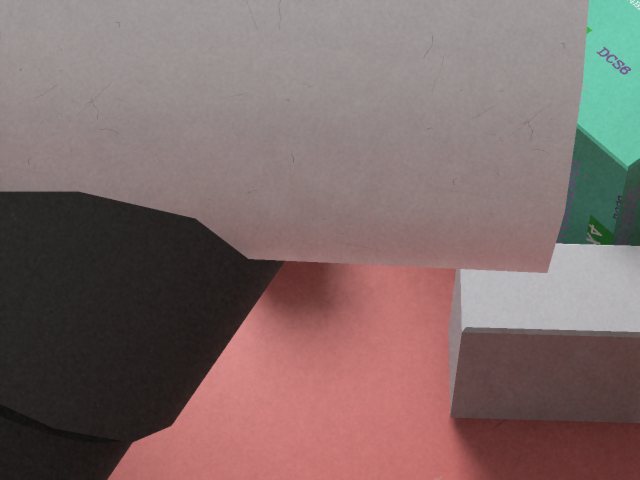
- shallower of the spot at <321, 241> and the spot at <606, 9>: The spot at <321, 241>
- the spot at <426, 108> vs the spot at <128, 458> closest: The spot at <426, 108>
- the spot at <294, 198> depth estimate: 0.300 metres
